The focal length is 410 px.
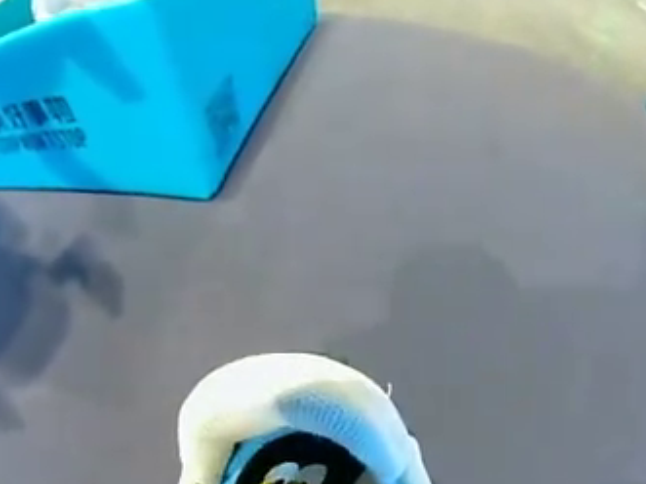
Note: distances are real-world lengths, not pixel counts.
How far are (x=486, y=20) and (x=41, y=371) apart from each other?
600 mm

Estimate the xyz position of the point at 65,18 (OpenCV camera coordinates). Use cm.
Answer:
(-12.2, -12.4, 15.7)

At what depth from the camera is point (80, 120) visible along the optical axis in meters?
0.216

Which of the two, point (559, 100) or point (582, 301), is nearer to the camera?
point (582, 301)

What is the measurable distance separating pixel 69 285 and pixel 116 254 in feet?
0.123

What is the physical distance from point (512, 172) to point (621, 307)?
12.0 centimetres

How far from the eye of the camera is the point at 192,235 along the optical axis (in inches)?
9.61

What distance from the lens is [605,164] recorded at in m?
0.291

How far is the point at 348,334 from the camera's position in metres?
0.202

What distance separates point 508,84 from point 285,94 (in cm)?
21.2

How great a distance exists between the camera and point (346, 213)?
0.250 m

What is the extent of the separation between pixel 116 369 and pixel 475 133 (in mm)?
297

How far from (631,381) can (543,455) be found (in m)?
0.080

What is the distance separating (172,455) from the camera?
0.165 metres

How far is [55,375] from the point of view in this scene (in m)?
0.189

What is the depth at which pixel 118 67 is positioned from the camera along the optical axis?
0.182m

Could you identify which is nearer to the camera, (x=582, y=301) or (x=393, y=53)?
(x=582, y=301)

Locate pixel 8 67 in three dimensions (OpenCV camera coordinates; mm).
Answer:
(-182, -122, 182)

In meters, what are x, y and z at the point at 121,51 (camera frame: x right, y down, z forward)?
(-0.095, -0.102, 0.175)

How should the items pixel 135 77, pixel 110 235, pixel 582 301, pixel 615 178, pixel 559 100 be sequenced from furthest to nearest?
pixel 559 100, pixel 615 178, pixel 110 235, pixel 582 301, pixel 135 77

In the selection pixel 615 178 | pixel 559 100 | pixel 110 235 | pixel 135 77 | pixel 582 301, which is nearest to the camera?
pixel 135 77

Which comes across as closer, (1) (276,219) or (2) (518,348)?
(2) (518,348)

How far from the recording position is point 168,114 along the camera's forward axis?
8.15 inches
